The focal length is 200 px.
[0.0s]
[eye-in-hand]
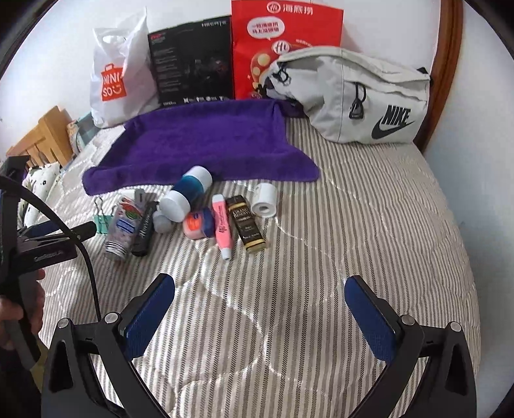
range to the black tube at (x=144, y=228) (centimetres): 22.2
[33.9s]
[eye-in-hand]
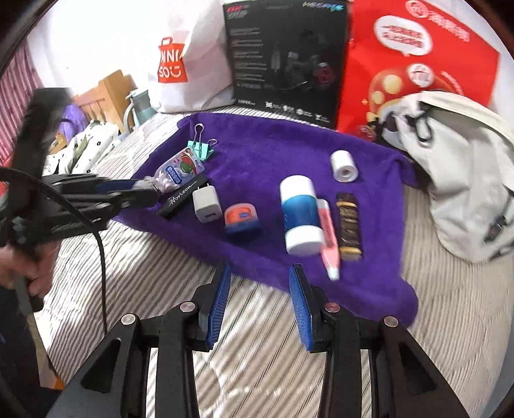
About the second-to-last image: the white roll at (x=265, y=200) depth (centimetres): 22.5
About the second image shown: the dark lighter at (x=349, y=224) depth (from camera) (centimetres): 19.0
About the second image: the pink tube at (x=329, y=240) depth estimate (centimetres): 18.1
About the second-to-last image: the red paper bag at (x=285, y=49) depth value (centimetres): 31.0
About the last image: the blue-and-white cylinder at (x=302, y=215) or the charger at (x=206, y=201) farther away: charger
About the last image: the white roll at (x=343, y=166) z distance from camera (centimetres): 21.8
